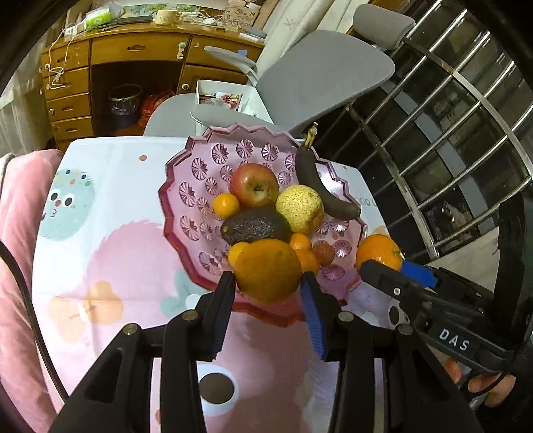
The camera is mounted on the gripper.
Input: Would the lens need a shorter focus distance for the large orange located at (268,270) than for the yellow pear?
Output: Yes.
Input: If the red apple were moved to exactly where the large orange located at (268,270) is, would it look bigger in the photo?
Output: Yes.
